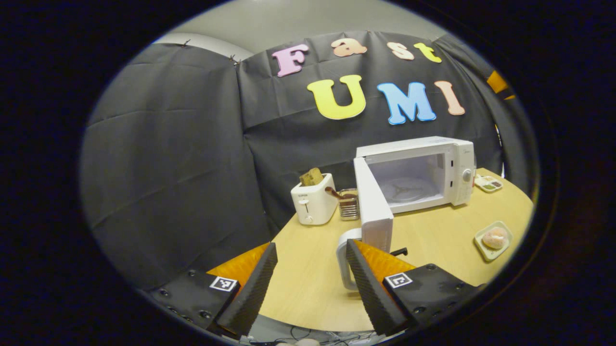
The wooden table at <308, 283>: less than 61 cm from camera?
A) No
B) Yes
B
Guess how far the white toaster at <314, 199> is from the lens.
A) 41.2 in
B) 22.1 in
B
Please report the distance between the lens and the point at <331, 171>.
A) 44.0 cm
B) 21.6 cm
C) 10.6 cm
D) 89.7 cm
D
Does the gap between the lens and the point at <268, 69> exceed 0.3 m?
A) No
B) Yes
B
